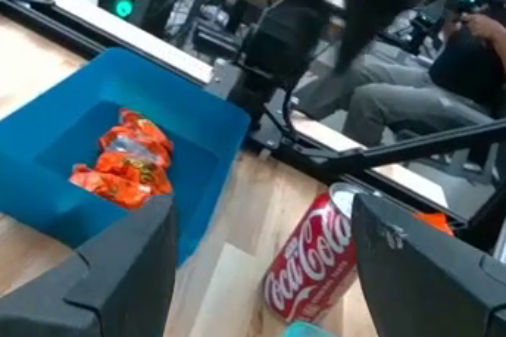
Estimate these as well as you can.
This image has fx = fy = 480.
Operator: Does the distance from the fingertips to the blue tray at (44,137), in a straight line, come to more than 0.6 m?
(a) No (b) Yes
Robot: a
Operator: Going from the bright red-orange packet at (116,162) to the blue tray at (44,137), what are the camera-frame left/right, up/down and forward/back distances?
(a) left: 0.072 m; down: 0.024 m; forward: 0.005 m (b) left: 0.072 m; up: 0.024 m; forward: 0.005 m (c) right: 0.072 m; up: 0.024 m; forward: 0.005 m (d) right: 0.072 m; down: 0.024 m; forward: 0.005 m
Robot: b
